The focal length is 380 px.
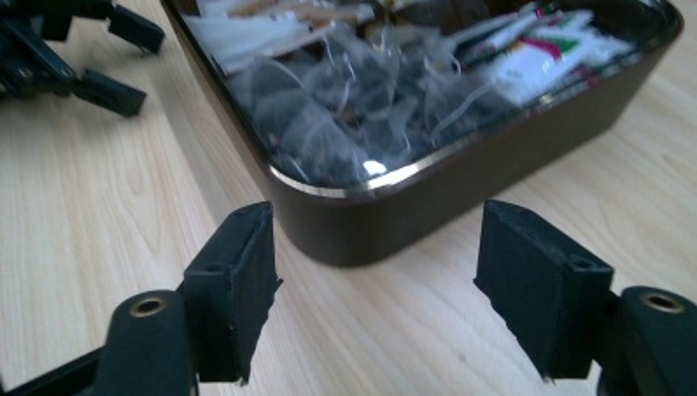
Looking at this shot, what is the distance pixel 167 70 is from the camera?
0.313 meters

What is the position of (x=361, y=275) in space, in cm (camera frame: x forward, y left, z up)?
(20.0, -0.7, -4.1)

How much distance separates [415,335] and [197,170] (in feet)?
0.553

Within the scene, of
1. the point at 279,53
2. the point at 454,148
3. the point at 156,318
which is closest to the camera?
the point at 156,318

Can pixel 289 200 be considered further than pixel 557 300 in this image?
Yes

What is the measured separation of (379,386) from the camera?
170mm

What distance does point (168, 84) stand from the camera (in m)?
0.302

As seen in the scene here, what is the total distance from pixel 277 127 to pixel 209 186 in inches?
2.89

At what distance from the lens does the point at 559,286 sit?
0.228 ft

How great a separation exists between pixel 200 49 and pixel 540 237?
20.8 cm

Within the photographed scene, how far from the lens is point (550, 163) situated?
0.777 ft

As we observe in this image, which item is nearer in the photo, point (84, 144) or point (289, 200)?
point (289, 200)

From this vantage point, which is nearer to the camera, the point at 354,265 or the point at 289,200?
the point at 289,200

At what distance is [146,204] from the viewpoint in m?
0.234

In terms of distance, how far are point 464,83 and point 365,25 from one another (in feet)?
0.270

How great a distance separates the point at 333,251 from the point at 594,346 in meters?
0.131

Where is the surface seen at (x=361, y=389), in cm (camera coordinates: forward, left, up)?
(17.0, -0.6, -8.6)

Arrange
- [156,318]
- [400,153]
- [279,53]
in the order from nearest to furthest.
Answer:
[156,318]
[400,153]
[279,53]

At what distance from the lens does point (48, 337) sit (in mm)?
190

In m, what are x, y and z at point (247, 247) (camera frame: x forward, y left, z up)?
(0.077, 0.020, -0.010)

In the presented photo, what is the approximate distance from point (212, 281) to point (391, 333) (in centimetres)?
13.4

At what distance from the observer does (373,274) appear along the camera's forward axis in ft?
0.659

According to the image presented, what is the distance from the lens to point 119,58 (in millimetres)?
327
